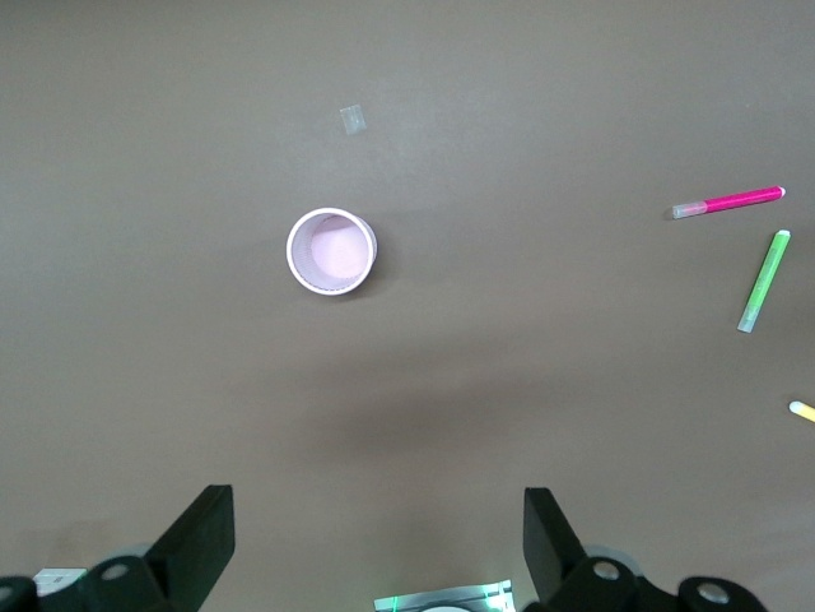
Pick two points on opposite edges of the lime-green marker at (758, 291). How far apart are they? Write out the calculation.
Physical size ≈ 13.1 cm
Edges: (743, 330), (785, 229)
Apparent size = √((785 − 743)² + (330 − 229)²) = 109 px
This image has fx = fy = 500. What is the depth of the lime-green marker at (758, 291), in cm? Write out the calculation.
Depth = focal length × physical size / apparent size = 500 × 13.1 / 109 = 60.1 cm
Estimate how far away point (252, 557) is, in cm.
69.1
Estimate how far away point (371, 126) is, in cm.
58.6
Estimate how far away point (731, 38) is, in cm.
56.4
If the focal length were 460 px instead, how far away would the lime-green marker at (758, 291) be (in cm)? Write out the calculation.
Depth = focal length × physical size / apparent size = 460 × 13.1 / 109 = 55.3 cm
